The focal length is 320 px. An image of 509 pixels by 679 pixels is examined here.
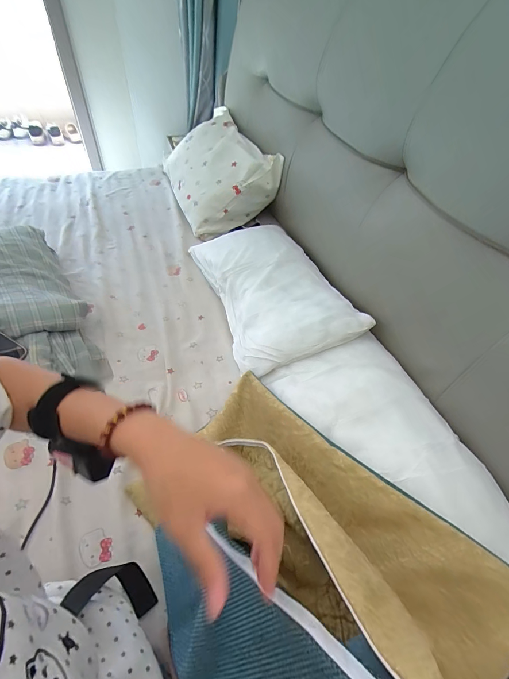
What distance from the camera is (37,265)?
0.79m

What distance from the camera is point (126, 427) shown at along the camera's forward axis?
0.26 meters

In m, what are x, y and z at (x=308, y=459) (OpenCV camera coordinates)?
(0.092, 0.205, 0.552)

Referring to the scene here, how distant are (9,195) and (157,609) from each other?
129.6 centimetres

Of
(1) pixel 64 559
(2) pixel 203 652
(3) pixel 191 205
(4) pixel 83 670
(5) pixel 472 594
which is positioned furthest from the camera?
(3) pixel 191 205

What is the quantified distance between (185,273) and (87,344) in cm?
34.5

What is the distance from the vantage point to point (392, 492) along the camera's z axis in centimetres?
49.0

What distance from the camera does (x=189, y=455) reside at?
0.25 meters

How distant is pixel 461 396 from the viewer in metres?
0.57

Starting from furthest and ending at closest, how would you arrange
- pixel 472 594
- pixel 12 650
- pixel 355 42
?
pixel 355 42
pixel 472 594
pixel 12 650

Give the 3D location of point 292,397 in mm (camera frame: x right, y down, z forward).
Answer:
(74, 114, 632)

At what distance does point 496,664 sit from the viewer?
39.3cm

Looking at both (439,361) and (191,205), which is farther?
(191,205)

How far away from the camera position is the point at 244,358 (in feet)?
2.32

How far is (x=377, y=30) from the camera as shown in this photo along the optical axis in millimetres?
781

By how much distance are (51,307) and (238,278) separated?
43.0cm

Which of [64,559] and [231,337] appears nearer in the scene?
[64,559]

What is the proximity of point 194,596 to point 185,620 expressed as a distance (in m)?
0.03

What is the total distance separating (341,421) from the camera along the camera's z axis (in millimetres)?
585

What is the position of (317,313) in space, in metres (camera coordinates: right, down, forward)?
(0.137, -0.057, 0.699)

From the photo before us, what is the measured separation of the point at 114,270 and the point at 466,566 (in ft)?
3.29

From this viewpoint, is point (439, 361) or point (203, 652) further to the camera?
point (439, 361)

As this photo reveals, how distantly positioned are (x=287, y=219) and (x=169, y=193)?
45.4cm
